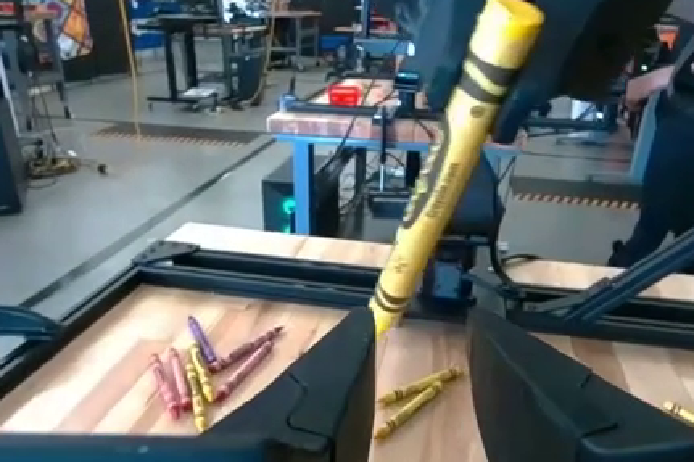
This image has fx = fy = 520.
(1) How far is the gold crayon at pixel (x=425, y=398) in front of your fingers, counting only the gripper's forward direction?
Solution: 28.6cm ahead.
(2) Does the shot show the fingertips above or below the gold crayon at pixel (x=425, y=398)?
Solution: In the shot, the fingertips are above the gold crayon at pixel (x=425, y=398).
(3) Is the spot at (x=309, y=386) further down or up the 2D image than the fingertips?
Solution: In the 2D image, the spot at (x=309, y=386) appears further down.
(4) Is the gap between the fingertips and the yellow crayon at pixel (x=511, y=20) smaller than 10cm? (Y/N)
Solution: Y.
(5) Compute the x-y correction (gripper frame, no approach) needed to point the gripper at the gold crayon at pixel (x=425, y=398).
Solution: Go 2.9cm to the right and 22.6cm down.
